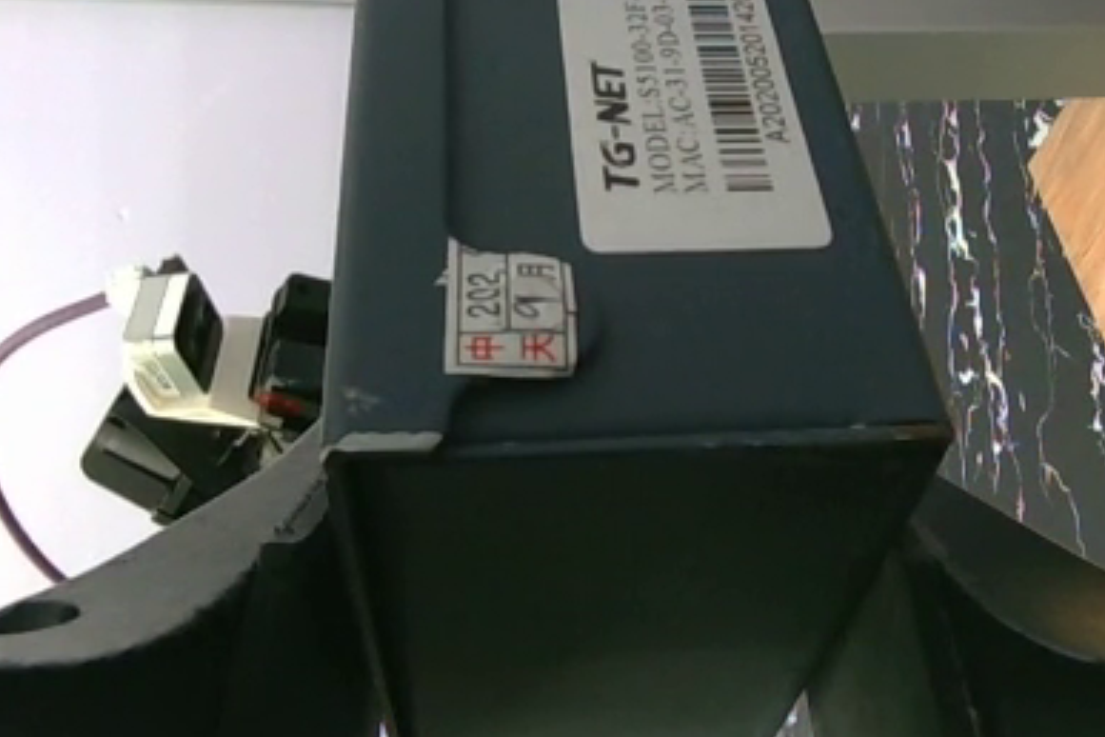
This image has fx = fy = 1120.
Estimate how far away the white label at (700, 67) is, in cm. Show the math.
Actual size ~ 1.9 cm
Edges: (565, 81), (781, 59)
Size in pixels = sqrt((781 - 565)**2 + (81 - 59)**2) = 217 px
Depth = focal length * actual size / size in pixels = 1120 * 1.9 / 217 = 9.8 cm
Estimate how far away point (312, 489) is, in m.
0.10
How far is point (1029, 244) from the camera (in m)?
0.59
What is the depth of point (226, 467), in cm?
54.9
